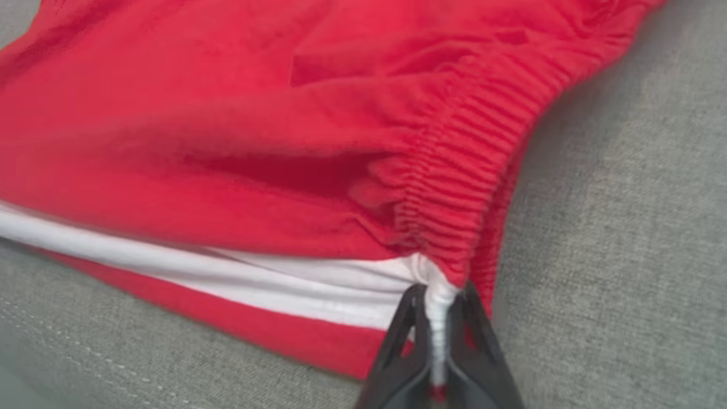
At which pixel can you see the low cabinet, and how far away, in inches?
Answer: I don't see any low cabinet in this image.
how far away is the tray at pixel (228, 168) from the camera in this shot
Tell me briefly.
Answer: I can't tell, because I don't see any tray.
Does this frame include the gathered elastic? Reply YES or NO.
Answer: YES
